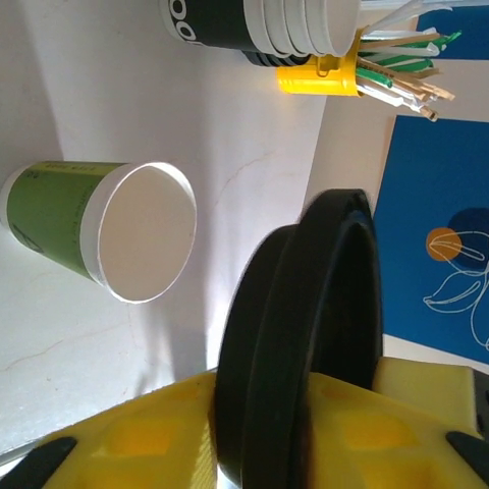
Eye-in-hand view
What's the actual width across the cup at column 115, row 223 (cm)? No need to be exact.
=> About 7 cm, judging by the image.
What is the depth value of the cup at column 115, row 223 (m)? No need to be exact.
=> 0.25 m or so.
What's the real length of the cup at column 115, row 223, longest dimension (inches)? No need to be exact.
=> 5 in.
